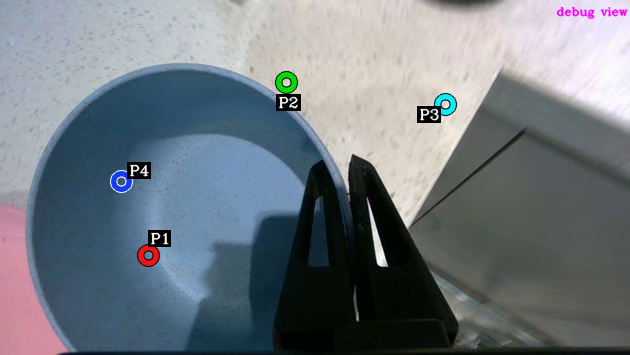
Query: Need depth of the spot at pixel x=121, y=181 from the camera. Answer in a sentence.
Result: The distance between the lens and the spot at pixel x=121, y=181 is 155 millimeters.
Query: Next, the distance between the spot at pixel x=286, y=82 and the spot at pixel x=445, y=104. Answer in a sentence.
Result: The direct distance between the spot at pixel x=286, y=82 and the spot at pixel x=445, y=104 works out to 104 millimeters.
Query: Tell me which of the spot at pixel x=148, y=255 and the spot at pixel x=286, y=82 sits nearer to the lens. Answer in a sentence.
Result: Comparing how far the spot at pixel x=148, y=255 and the spot at pixel x=286, y=82 are from the camera, the nearer is the spot at pixel x=148, y=255.
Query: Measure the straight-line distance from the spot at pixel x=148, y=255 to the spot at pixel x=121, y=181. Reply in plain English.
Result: Straight-line distance, the spot at pixel x=148, y=255 to the spot at pixel x=121, y=181: 39 millimeters.
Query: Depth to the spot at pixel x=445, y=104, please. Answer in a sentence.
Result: From the lens, the spot at pixel x=445, y=104 is about 202 millimeters away.
